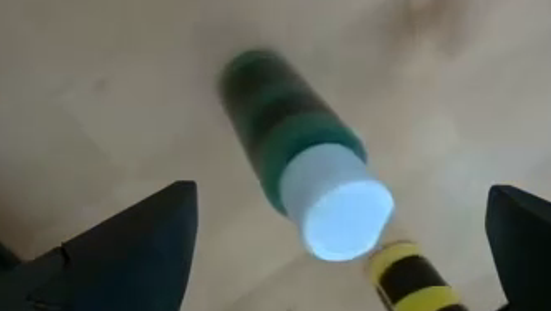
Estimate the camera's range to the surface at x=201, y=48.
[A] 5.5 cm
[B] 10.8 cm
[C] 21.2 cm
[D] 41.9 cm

[C] 21.2 cm

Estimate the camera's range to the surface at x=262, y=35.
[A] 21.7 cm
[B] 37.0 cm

[A] 21.7 cm

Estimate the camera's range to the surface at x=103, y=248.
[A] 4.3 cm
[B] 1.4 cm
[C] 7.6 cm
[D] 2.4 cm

[C] 7.6 cm

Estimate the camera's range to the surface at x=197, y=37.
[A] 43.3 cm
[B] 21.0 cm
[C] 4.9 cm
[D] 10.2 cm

[B] 21.0 cm

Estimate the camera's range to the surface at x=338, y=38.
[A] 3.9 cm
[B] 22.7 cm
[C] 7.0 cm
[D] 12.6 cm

[B] 22.7 cm

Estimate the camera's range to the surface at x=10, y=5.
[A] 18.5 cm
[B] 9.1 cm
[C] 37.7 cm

[A] 18.5 cm

